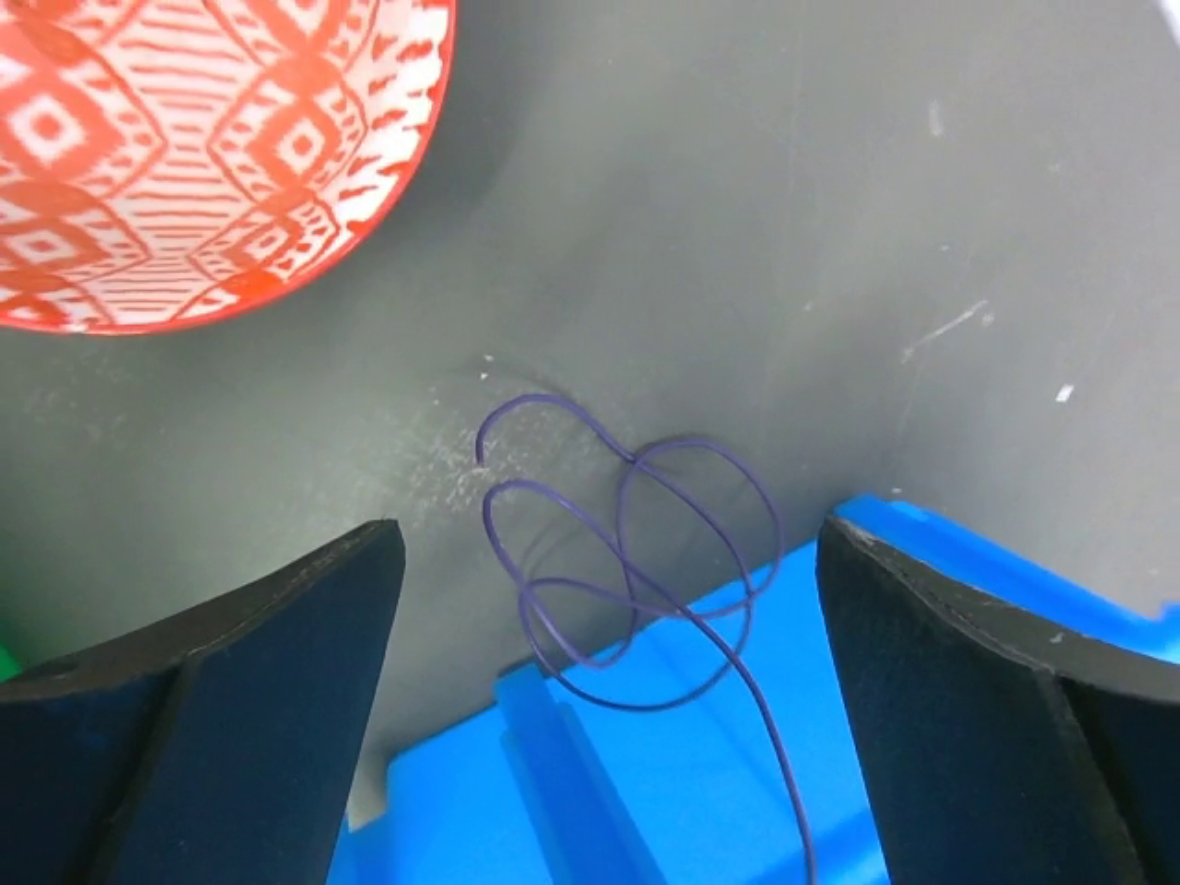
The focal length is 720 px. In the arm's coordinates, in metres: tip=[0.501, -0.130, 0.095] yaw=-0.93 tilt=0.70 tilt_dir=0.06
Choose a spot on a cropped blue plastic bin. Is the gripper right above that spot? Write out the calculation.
Cropped blue plastic bin: at (683, 784)
Where the gripper would land: (504, 444)
Gap right in the picture ~ 0.023 m
Gap up in the picture ~ -0.075 m
Picture right, in the arm's axes = (cos(yaw), sin(yaw)) = (cos(-0.93), sin(-0.93)) = (0.598, -0.802)
Picture up, in the arm's axes = (-sin(yaw), cos(yaw)) = (0.802, 0.598)
Move = gap right * picture right + gap up * picture up = 0.023 * (0.598, -0.802) + (-0.075) * (0.802, 0.598) = (-0.046, -0.063) m
Goal = tip + move = (0.501, -0.130) + (-0.046, -0.063) = (0.455, -0.193) m
Length of the move = sqrt((-0.046)**2 + (-0.063)**2) = 0.078 m
Lined up (within 0.02 m)? 0.078 >= 0.02, so no
